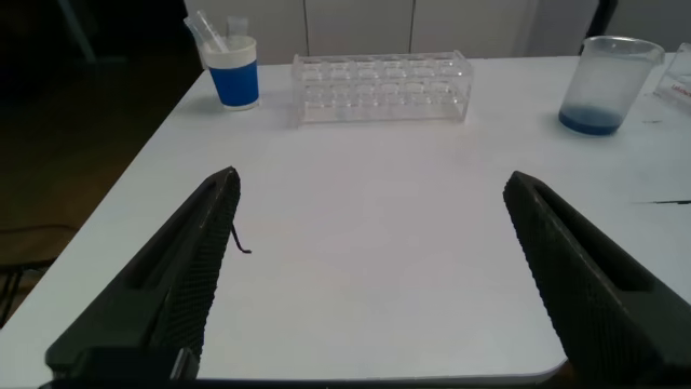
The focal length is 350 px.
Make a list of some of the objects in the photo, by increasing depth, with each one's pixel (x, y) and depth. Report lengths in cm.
clear plastic beaker: [611, 71], 40.1 cm
clear plastic container: [435, 85], 47.0 cm
clear plastic tube: [204, 26], 47.0 cm
blue and white cup: [233, 72], 48.9 cm

